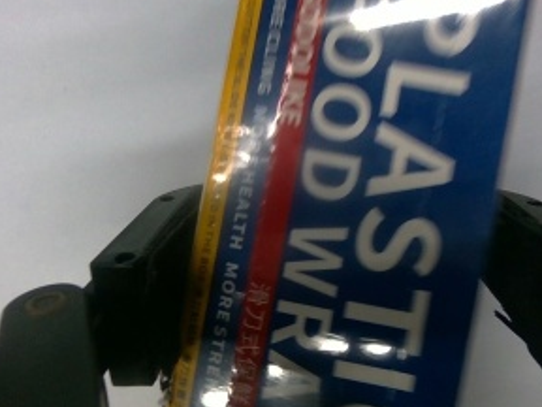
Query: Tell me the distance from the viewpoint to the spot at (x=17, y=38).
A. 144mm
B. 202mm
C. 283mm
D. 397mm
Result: A.
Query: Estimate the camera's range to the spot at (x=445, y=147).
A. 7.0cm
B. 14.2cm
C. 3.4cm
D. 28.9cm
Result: A.
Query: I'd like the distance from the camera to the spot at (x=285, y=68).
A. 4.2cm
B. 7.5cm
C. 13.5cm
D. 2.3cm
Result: B.
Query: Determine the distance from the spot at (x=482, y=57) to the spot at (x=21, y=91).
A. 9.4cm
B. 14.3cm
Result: B.
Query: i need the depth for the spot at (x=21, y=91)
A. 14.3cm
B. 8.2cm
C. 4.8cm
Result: A.
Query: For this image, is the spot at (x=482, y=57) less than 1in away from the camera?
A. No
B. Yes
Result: A.
